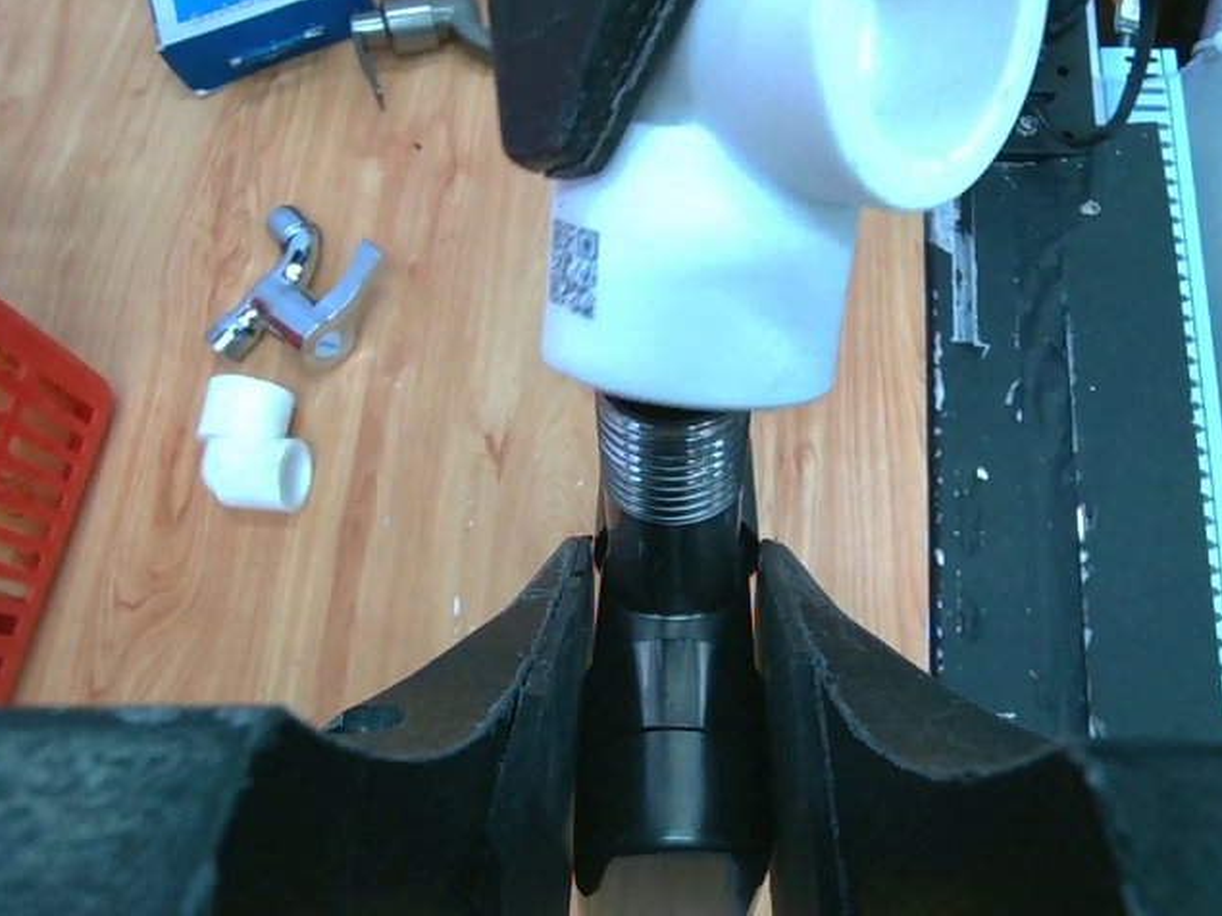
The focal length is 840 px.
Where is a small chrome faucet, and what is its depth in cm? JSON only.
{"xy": [310, 320], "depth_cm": 39.2}
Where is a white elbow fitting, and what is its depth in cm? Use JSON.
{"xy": [258, 462], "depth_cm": 36.8}
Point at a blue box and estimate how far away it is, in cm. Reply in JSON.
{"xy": [258, 35], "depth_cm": 44.9}
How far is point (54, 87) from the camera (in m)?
0.476
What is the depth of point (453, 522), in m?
0.388
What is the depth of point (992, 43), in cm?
8.2
